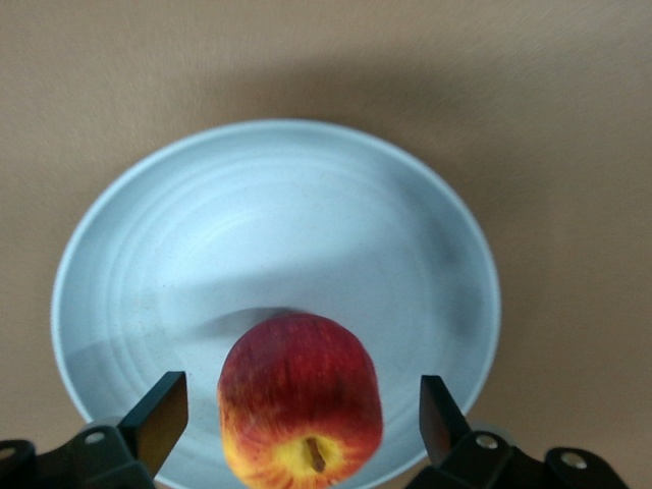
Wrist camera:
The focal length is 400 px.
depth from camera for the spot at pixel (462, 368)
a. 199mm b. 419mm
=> a. 199mm
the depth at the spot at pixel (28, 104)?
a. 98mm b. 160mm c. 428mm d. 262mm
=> b. 160mm
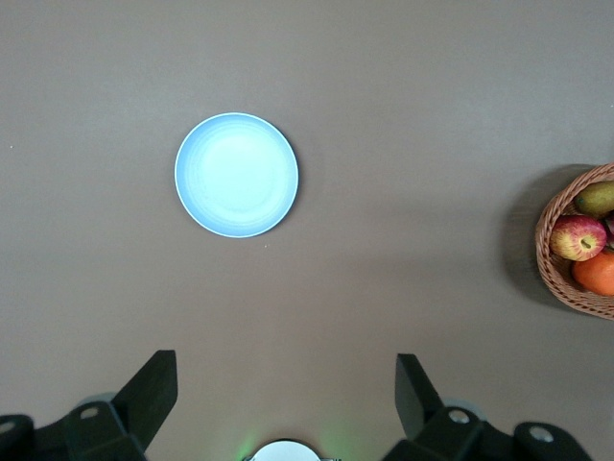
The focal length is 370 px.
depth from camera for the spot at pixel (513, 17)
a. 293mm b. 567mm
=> b. 567mm
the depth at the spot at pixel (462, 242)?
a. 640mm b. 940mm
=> a. 640mm
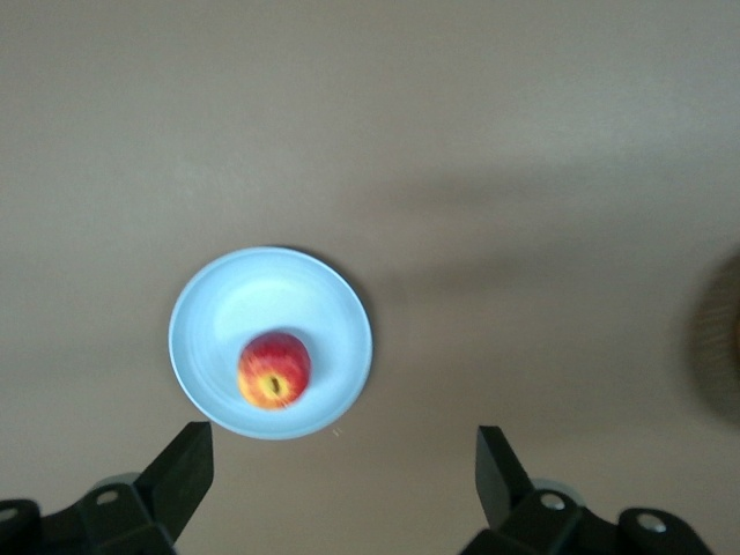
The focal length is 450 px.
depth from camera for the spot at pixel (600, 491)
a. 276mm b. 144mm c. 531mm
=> c. 531mm
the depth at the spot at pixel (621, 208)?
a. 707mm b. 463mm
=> b. 463mm
